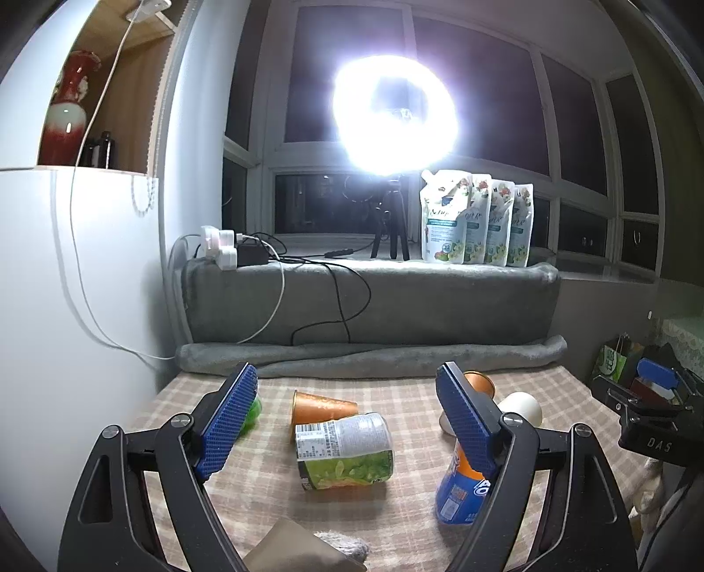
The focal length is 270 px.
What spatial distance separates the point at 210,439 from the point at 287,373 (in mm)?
422

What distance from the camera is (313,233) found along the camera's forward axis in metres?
1.266

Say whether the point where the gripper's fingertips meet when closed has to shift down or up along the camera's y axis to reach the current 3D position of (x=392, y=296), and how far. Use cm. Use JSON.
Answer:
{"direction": "up", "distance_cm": 2.8}

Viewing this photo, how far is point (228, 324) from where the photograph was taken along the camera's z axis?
505mm

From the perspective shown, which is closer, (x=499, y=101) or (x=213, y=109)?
(x=213, y=109)

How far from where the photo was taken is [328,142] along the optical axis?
1101mm

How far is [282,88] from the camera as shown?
99.5cm

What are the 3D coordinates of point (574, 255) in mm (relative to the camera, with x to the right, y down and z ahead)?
(1420, -233, 1234)

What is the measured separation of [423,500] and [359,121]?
64.6 centimetres

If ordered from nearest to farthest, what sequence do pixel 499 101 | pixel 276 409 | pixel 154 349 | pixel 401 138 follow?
1. pixel 276 409
2. pixel 154 349
3. pixel 401 138
4. pixel 499 101

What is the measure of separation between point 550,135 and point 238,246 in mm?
1759

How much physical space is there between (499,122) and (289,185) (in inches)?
46.13

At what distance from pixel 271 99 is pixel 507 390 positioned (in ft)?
4.606

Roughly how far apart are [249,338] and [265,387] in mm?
114

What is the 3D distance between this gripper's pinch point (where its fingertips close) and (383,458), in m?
0.168

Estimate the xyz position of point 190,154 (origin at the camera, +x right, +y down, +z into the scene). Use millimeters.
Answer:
(-381, -339, 520)

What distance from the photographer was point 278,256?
51.6 centimetres

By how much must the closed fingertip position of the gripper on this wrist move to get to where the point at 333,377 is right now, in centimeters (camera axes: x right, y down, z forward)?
(-2.3, 12.1, 35.0)

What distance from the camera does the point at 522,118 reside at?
3.474 feet

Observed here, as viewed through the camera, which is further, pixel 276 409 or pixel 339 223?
pixel 339 223

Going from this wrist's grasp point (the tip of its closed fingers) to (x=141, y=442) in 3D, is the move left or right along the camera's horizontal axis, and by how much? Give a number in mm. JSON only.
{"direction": "left", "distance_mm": 67}

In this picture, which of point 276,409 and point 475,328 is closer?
point 276,409

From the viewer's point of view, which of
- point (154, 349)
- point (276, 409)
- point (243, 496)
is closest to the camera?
point (243, 496)

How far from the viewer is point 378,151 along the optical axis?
20.36 inches

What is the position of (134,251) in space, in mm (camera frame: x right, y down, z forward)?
(-389, -77, 381)

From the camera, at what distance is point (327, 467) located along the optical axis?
0.226 metres

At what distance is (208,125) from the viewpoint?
57.1 cm
